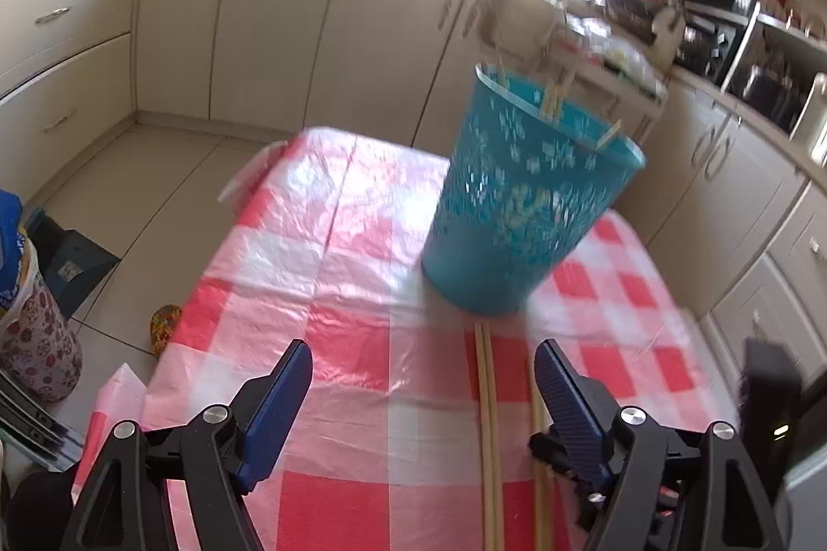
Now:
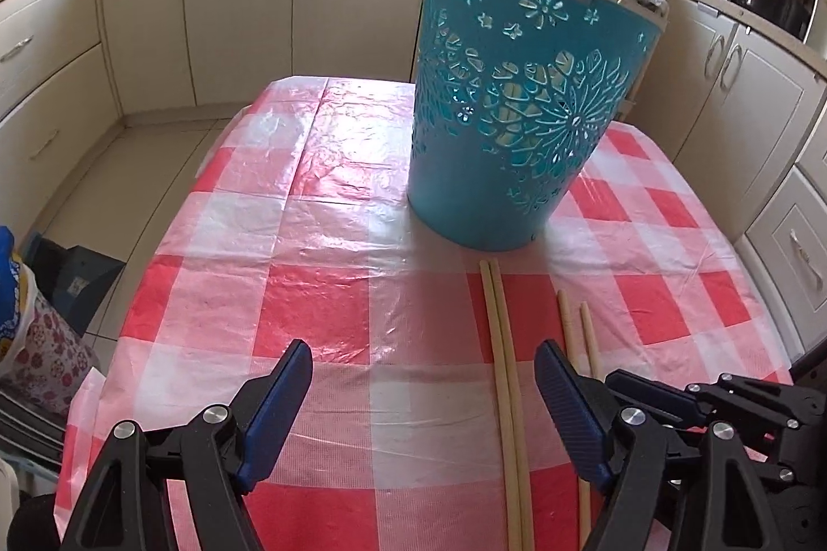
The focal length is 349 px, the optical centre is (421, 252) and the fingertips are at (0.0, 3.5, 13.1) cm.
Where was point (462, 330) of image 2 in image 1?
[458, 374]
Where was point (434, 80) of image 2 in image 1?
[466, 186]
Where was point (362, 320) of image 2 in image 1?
[384, 357]
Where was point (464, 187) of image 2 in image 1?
[472, 266]
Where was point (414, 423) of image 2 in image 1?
[420, 438]
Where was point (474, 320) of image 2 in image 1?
[467, 367]
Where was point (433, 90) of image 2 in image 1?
[464, 193]
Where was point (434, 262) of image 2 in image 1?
[440, 319]
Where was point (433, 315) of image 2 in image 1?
[437, 360]
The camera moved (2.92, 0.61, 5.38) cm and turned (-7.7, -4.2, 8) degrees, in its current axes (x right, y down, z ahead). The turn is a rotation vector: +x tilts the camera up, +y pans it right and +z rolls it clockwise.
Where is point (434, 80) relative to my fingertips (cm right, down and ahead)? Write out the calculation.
Same point in image 1: (466, 186)
Lens distortion: small
With the camera's turn undone = (466, 186) rotated by (7.7, 4.2, -8) degrees = (481, 127)
Parallax in x = 481 - 434 = 47 px
Pixels from centre = 481 - 421 = 60 px
Depth = (focal length · move right - pixels from centre · move ahead) / parallax = (349 · 2.92 - 60 · 5.38) / 47 = (1019.08 - 322.8) / 47 = 696.28 / 47 = 14.8 cm
Right of the camera ≈ 0.6 cm
Down from the camera ≈ -7.9 cm
Offset = (right, down, depth) - fingertips = (0.6, -7.9, 14.8) - (0.0, 3.5, 13.1) = (0.6, -11.4, 1.7) cm
Between the fingers? no
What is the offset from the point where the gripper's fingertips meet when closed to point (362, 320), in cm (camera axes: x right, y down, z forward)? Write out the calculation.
Same point in image 1: (384, 357)
Lens distortion: small
With the camera's turn undone = (384, 357) rotated by (7.7, 4.2, -8) degrees = (422, 310)
Parallax in x = 422 - 362 = 60 px
Pixels from centre = 422 - 421 = 1 px
Depth = (focal length · move right - pixels from centre · move ahead) / parallax = (349 · 2.92 - 1 · 5.38) / 60 = (1019.08 - 5.38) / 60 = 1013.7 / 60 = 16.9 cm
Right of the camera = (x - centre x) · depth / focal length = (362 - 421) · 16.9 / 349 = -2.9 cm
Down from the camera = (y - centre y) · depth / focal length = (320 - 252) · 16.9 / 349 = 3.3 cm
Offset = (right, down, depth) - fingertips = (-2.9, 3.3, 16.9) - (0.0, 3.5, 13.1) = (-2.9, -0.2, 3.8) cm
Between the fingers? no
